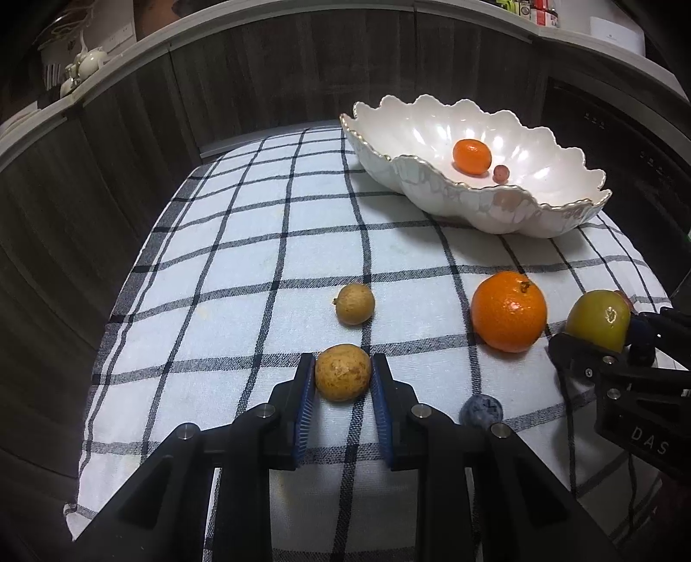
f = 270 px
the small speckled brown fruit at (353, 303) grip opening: 2.2 cm
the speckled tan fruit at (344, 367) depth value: 10.7 cm
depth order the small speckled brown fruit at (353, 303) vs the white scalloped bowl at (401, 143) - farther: The white scalloped bowl
